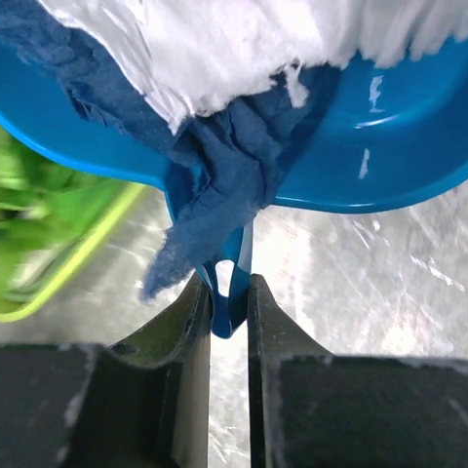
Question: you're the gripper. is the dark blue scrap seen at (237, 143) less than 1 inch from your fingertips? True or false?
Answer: False.

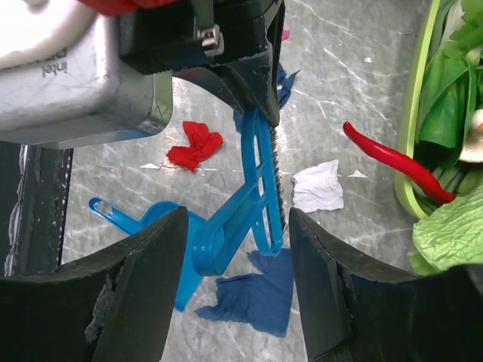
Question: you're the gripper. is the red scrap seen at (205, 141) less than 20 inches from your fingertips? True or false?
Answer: True.

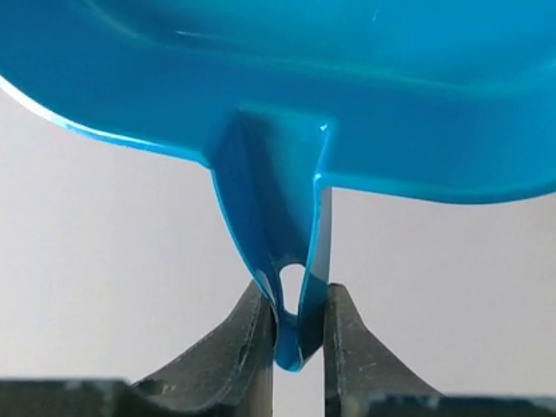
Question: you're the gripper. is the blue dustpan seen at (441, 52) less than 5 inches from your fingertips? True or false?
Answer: True.

